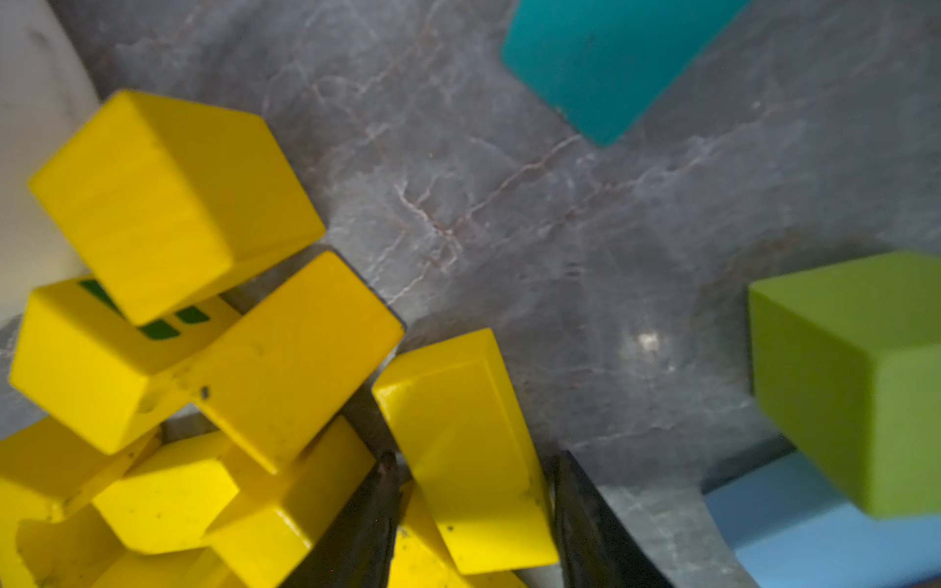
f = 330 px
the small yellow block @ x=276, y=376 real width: 0.029 metres
